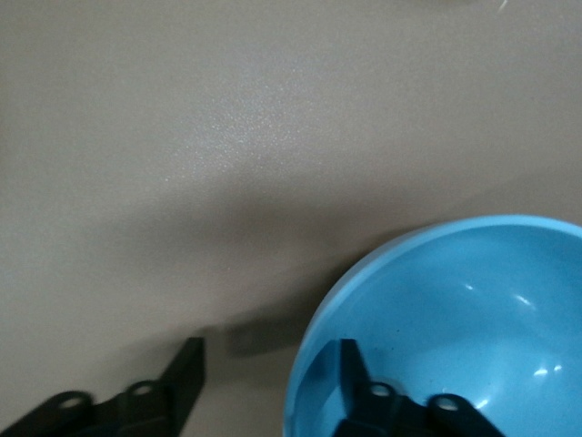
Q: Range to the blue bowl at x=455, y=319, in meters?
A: 0.150
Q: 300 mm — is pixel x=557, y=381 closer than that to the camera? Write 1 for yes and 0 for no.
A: 1
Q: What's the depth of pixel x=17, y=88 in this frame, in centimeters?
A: 14.2
